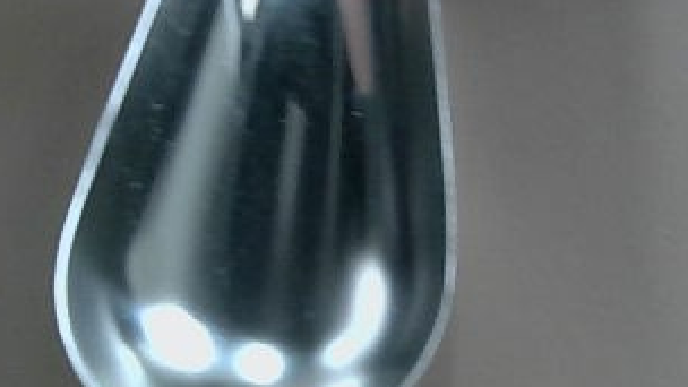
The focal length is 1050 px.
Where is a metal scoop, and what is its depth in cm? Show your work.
Location: (256, 254)
Edges: (73, 368), (424, 368)
Apparent span = 424 − 73 = 351 px
Physical span ≈ 8.9 cm
Depth = focal length × physical span / apparent span = 1050 × 8.9 / 351 = 26.6 cm
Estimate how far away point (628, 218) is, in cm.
28.5
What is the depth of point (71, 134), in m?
0.303
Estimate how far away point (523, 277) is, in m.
0.288
